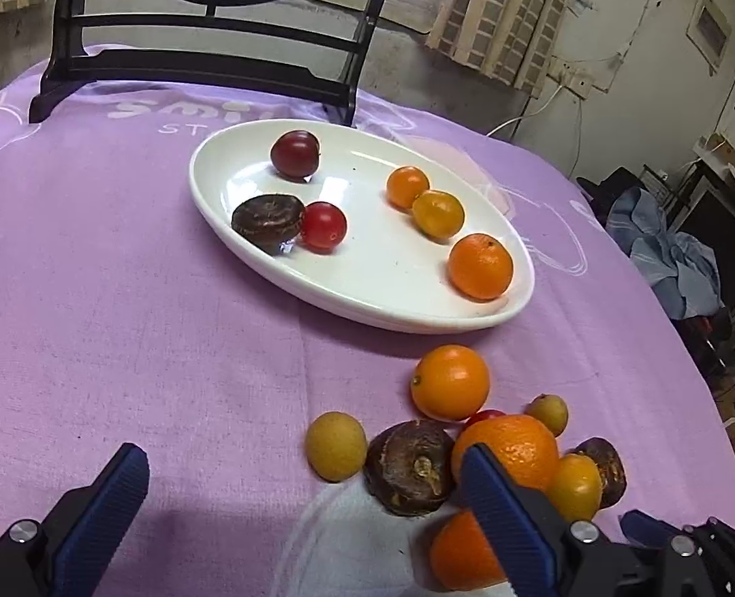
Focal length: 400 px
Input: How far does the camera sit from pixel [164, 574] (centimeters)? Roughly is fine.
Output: 10 cm
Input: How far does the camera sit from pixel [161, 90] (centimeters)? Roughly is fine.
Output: 38 cm
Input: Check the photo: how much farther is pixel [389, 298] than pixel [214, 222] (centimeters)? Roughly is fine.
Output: 5 cm
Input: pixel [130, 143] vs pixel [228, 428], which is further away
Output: pixel [130, 143]
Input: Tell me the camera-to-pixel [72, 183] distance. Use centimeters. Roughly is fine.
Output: 22 cm
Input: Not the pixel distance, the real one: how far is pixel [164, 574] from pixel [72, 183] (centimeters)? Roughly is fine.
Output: 26 cm
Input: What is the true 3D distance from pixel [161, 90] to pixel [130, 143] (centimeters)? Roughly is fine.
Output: 16 cm
